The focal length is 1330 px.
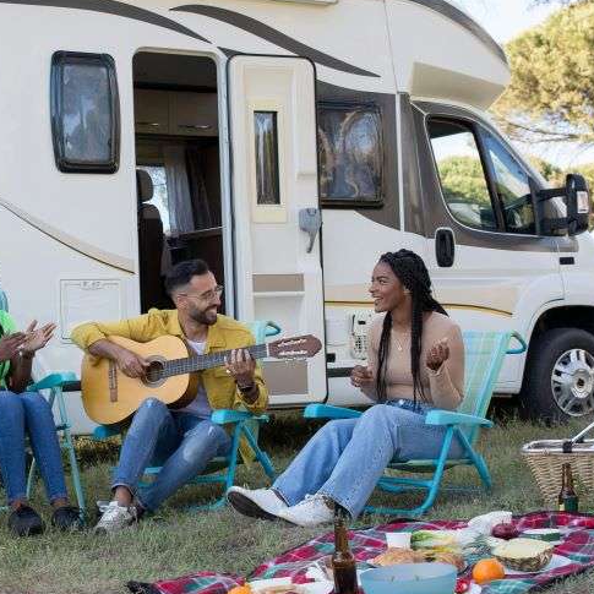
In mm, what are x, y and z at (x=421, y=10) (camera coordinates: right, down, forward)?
(653, -1502, 7041)

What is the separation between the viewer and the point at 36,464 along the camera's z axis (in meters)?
5.31

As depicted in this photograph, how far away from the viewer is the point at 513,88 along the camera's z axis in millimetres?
21439

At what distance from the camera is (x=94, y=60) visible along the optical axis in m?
6.07

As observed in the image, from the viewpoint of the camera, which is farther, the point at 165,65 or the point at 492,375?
the point at 165,65

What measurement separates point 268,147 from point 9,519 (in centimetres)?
247

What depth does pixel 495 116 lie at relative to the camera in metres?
21.3

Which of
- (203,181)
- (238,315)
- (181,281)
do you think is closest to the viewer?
(181,281)

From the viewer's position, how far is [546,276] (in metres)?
7.34

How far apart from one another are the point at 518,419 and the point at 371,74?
2.11 metres

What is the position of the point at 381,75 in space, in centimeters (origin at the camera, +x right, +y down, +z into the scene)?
(43, -114, 688)

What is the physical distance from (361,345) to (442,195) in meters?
0.99

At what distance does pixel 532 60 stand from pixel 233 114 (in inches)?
622

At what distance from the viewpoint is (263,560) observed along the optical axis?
4.17m

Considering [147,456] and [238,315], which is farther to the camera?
[238,315]

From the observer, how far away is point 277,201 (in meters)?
6.47

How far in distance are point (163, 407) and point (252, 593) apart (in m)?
1.59

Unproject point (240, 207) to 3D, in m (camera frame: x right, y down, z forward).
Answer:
(-0.27, -0.43, 6.35)

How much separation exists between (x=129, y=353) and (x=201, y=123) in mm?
3061

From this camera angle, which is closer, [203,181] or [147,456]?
[147,456]

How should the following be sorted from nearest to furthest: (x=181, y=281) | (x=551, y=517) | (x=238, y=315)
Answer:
(x=551, y=517) < (x=181, y=281) < (x=238, y=315)

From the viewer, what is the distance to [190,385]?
17.0 ft

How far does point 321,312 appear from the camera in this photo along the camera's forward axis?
254 inches
